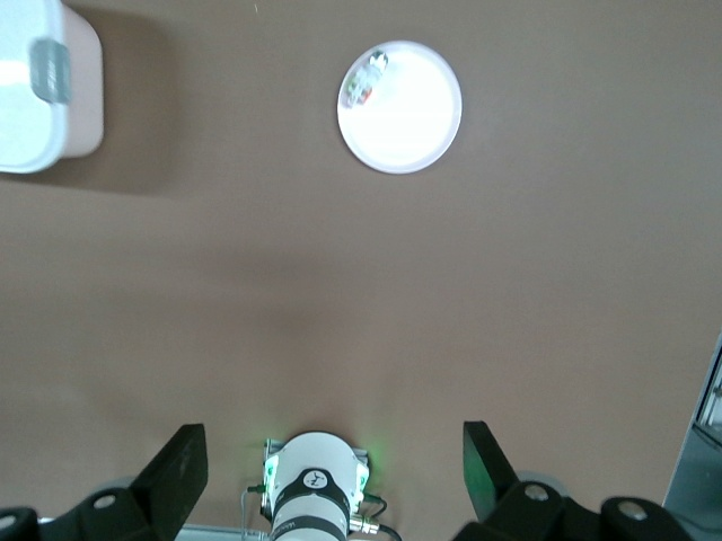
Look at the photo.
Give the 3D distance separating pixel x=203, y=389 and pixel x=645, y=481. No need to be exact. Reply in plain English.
Estimated: 84 centimetres.

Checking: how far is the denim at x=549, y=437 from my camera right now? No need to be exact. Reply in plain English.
The camera can't see the denim from here.

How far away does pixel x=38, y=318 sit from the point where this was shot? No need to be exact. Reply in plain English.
That's 72 centimetres.

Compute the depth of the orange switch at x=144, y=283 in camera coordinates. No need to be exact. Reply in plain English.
I can't tell, because I don't see any orange switch.

